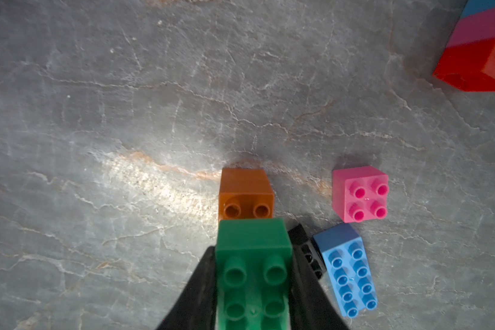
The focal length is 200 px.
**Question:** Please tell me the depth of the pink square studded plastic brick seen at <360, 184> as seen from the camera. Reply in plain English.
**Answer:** Approximately 14.0 cm.

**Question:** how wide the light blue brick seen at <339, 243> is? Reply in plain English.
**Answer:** I'd say 3.1 cm.

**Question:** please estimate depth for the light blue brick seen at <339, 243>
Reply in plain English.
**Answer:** Looks like 15.3 cm.

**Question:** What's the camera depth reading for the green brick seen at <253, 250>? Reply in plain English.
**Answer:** 8.0 cm, roughly.

